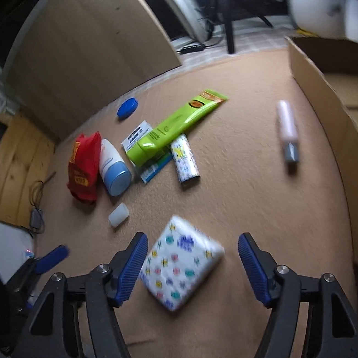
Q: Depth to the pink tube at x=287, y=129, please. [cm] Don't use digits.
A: Fourteen centimetres
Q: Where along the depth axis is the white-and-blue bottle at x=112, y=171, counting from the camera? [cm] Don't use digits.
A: Twenty-three centimetres
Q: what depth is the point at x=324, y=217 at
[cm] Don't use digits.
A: Eleven centimetres
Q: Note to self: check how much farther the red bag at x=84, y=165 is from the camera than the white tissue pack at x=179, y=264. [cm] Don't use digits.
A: Ten centimetres
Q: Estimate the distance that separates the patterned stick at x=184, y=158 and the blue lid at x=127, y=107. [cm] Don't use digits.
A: Twenty-one centimetres
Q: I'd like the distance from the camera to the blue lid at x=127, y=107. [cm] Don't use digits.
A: Thirty-two centimetres
